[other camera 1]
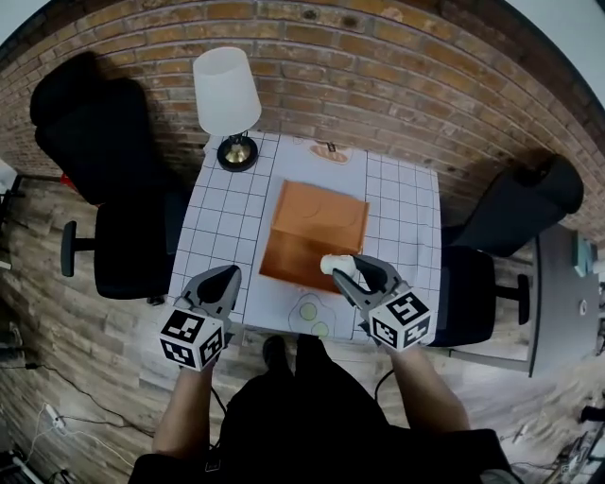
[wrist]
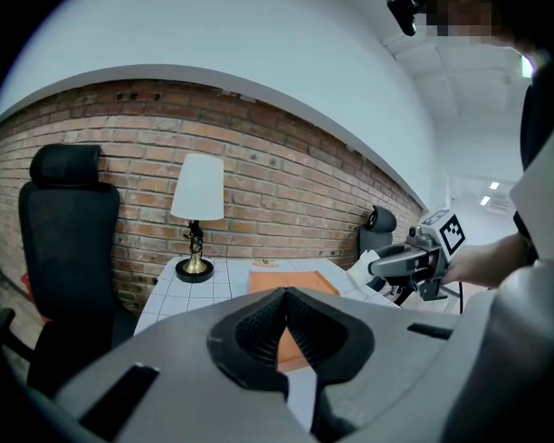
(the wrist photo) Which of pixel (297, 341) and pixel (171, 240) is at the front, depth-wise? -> pixel (297, 341)
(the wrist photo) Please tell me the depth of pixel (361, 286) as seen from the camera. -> around 7.9 inches
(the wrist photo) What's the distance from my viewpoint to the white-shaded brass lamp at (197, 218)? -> around 13.0 inches
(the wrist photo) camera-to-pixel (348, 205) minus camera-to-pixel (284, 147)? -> around 9.0 inches
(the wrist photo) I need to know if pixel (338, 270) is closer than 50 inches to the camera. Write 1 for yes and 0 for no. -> 1
